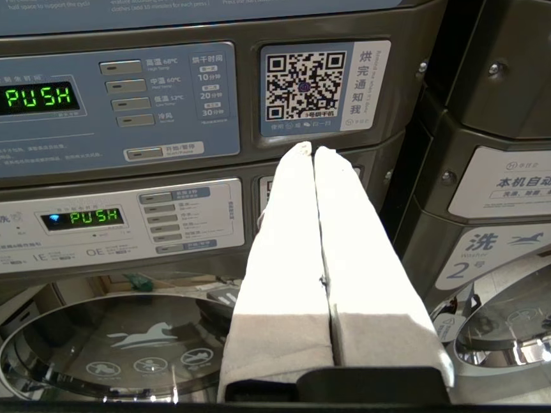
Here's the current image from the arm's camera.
How wide is the QR code sticker @ [303, 73] where the fingers would close on it? [cm] Digits only. -> 6.2
